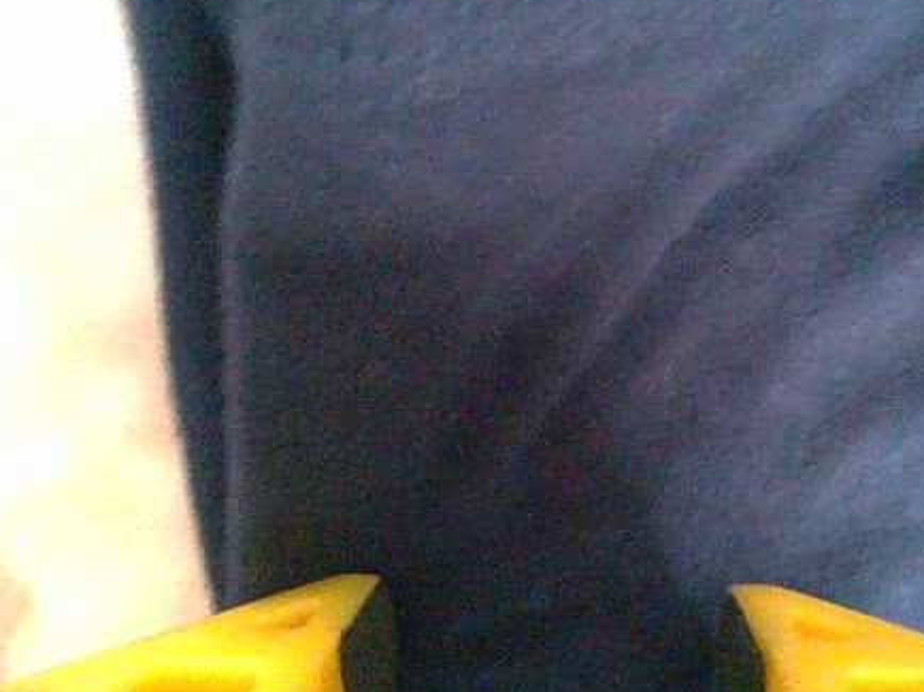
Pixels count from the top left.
> What lateral offset separates the navy cloth near (686, 201) from the gripper's fingertips?
right 16 millimeters
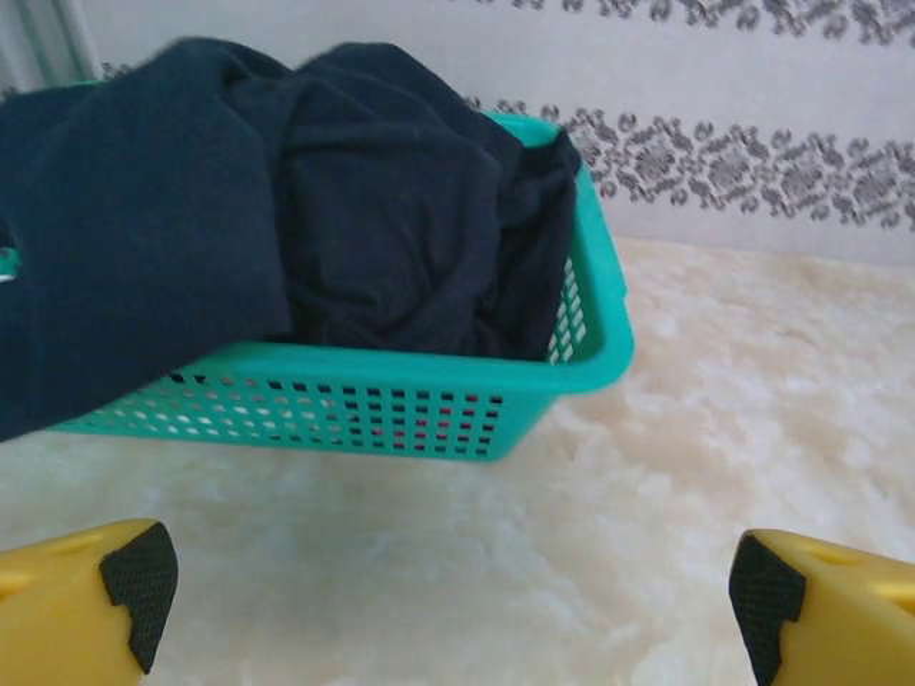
> What lateral offset separates the navy cloth near (220, 196) from the gripper's fingertips?
left 74 millimeters
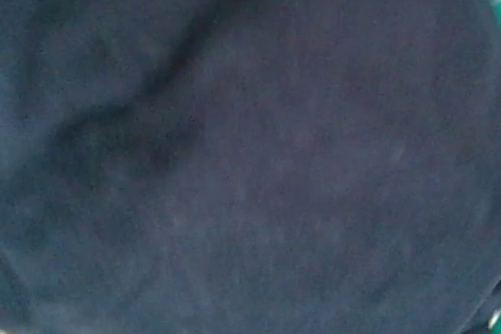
> What lateral offset separates the navy cloth near (198, 106) from the gripper's fingertips?
left 22 millimeters
